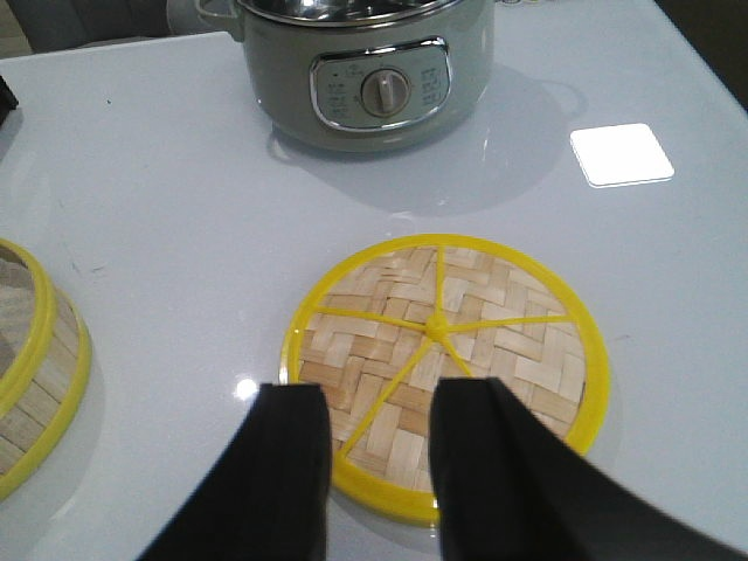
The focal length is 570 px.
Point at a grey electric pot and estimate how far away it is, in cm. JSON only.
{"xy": [352, 75], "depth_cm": 47.0}
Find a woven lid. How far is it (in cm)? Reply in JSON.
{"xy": [416, 310], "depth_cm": 40.0}
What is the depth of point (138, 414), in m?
0.406
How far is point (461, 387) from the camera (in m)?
0.105
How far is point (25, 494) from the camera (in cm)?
37.5
